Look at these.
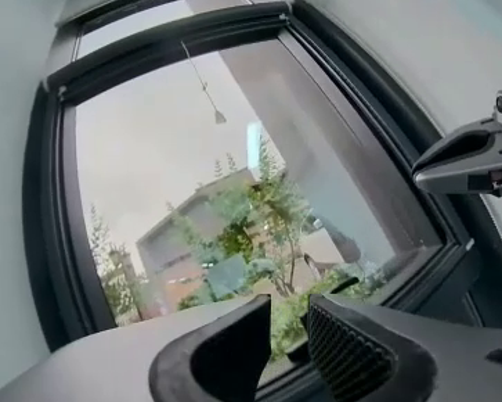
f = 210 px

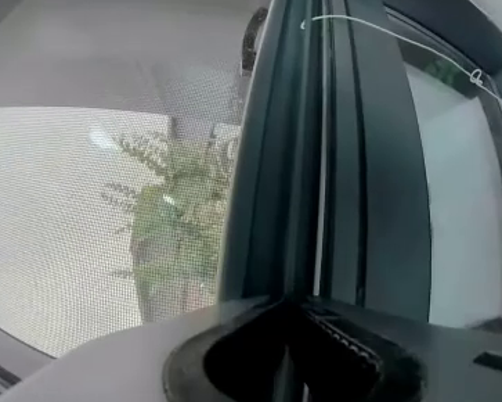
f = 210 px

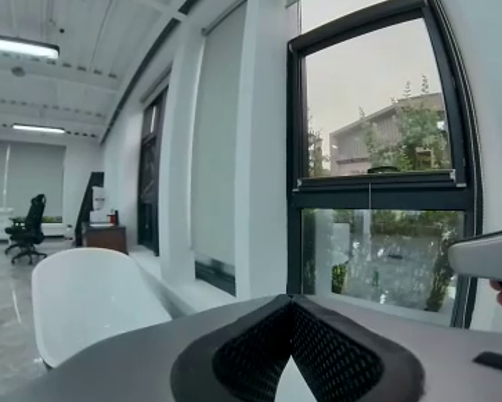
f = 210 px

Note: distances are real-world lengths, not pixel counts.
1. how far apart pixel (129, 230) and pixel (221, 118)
Roughly 244.0 centimetres
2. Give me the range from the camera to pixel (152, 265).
Roughly 203.5 centimetres
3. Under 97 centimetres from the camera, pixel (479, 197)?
Yes
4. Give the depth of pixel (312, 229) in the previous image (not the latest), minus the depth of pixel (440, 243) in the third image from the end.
-19.9 centimetres
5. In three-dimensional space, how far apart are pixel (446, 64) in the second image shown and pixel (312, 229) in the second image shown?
Roughly 68.3 centimetres
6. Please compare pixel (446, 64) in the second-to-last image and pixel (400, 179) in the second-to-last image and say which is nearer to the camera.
Pixel (400, 179) in the second-to-last image
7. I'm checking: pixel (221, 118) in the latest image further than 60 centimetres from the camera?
Yes
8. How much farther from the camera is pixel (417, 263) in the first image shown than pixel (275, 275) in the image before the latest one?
20.3 centimetres
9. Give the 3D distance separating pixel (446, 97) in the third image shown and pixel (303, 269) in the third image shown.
Roughly 100.2 centimetres
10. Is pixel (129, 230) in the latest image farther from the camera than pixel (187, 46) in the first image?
Yes
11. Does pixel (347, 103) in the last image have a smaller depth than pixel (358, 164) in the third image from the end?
No
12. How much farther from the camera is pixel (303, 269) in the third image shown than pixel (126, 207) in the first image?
64.7 centimetres
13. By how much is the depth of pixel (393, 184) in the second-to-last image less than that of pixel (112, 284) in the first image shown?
23.6 centimetres
